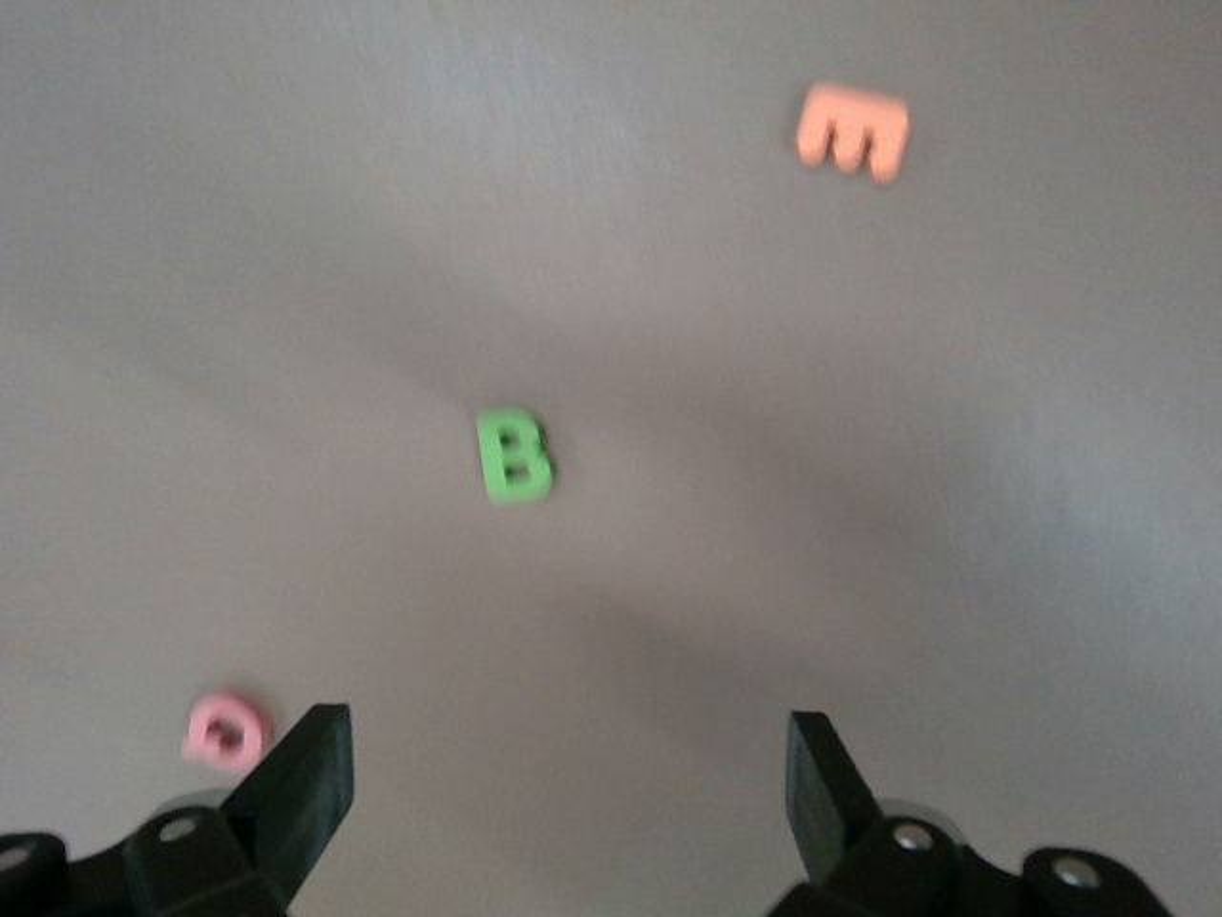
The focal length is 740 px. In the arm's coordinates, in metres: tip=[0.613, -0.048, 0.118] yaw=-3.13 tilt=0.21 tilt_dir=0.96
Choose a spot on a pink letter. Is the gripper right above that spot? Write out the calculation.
Pink letter: at (228, 726)
Spot straight below the gripper: (629, 547)
Error right in the image ≈ -0.181 m
Error up in the image ≈ -0.091 m
Image right, in the arm's axes = (cos(yaw), sin(yaw)) = (cos(-3.13), sin(-3.13)) = (-1.000, -0.012)
Image up, in the arm's axes = (-sin(yaw), cos(yaw)) = (0.012, -1.000)
Move = error right × image right + error up × image up = -0.181 × (-1.000, -0.012) + (-0.091) × (0.012, -1.000) = (0.180, 0.093) m
New position = tip + move = (0.613, -0.048) + (0.180, 0.093) = (0.793, 0.045) m
Length of the move = √(0.180² + 0.093²) = 0.203 m
Lined up (within 0.02 m)? 0.203 ≥ 0.02, so no
